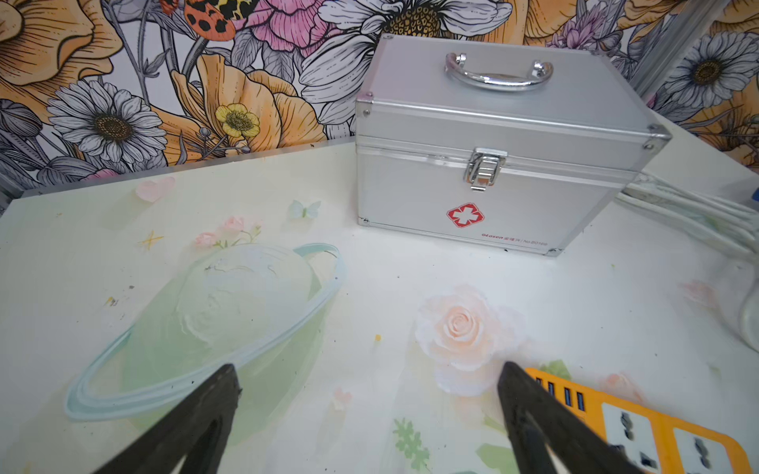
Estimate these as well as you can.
Is the orange power strip seen at (662,443) on the gripper's right or left side? -> right
I want to point straight at the orange power strip seen at (662,443). In my camera view, up or down? -> down
How far should the end effector advance along its axis to be level with the orange power strip seen at (662,443)? In meters, please. -> 0.048
